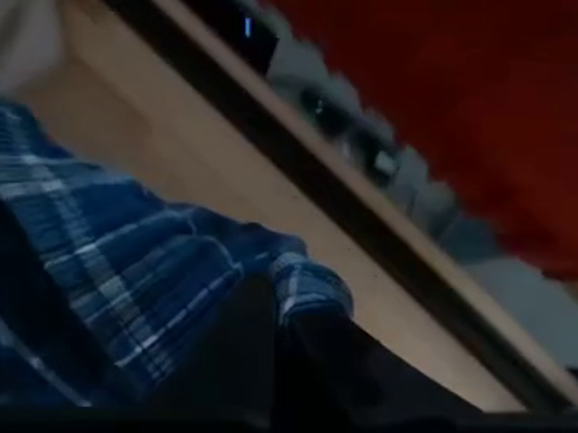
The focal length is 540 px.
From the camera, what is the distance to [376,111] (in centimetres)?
37.0

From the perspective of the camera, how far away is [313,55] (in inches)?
14.95

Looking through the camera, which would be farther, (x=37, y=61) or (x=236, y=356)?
(x=37, y=61)

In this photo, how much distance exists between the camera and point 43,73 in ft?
1.125

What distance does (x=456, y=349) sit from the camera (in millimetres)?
388

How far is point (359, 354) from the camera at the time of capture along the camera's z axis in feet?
0.237

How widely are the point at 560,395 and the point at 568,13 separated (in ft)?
0.949

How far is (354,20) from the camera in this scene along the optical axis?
0.995ft

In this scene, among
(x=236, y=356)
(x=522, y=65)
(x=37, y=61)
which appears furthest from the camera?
(x=37, y=61)

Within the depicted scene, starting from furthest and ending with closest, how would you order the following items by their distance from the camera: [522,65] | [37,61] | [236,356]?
[37,61] → [522,65] → [236,356]

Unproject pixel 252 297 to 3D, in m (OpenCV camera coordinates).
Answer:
(-0.007, 0.014, 0.093)

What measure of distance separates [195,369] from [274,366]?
0.036 feet

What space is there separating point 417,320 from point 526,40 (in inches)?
8.39

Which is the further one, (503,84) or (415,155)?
(415,155)

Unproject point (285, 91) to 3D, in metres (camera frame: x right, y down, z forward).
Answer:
(-0.003, -0.087, 0.373)

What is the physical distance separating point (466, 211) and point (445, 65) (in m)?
0.138

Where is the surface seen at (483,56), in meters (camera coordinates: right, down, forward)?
(0.087, -0.073, 0.253)

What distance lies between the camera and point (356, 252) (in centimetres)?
38.0

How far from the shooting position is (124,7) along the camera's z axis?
0.362 m

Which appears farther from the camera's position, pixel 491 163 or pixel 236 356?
pixel 491 163

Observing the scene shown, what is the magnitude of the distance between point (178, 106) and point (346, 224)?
0.469 feet

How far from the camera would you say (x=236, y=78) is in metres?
0.370

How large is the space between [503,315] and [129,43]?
1.061 ft
